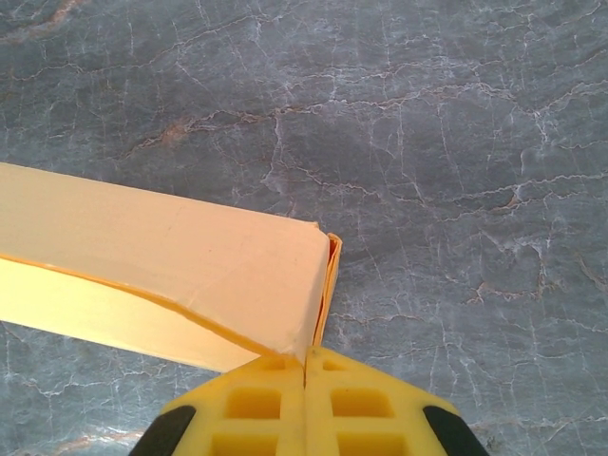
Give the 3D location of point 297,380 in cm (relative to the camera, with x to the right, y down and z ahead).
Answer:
(-0.2, 3.1, 7.3)

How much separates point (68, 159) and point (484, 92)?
24.7 centimetres

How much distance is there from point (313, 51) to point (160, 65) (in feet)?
0.307

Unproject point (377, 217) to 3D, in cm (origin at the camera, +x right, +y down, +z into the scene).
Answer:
(3.8, -0.4, 20.4)

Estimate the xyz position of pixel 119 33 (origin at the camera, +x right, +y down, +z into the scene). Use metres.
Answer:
(-0.118, -0.120, 0.230)

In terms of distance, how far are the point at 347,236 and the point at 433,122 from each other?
0.267 feet

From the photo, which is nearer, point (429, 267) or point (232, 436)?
point (232, 436)

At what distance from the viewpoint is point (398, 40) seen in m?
0.217

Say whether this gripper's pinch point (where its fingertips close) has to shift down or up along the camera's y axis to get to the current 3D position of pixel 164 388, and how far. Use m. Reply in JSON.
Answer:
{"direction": "down", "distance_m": 0.053}

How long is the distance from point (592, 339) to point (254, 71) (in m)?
0.235

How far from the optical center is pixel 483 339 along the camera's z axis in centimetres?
19.2

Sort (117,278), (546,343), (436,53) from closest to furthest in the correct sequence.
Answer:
1. (117,278)
2. (546,343)
3. (436,53)

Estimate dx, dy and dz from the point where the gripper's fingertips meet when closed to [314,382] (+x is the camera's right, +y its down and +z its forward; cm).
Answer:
(0.1, -0.5, -2.1)

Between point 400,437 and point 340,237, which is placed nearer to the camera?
point 400,437

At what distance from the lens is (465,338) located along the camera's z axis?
193mm

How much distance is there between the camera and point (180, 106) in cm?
22.1

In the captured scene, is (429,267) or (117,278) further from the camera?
(429,267)

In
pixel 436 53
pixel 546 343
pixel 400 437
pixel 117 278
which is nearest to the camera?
pixel 400 437

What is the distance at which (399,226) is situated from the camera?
20.3cm

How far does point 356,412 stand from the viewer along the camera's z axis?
73mm

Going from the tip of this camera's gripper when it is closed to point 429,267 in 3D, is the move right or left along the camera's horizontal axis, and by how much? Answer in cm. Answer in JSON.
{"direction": "right", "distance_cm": 6.5}

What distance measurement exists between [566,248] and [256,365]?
189mm

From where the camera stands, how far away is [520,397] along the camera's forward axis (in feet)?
0.615

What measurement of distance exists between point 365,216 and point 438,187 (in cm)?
4.3

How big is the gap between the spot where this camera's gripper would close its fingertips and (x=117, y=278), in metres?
0.055

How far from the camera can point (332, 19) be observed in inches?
8.72

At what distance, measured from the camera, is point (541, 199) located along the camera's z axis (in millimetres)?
200
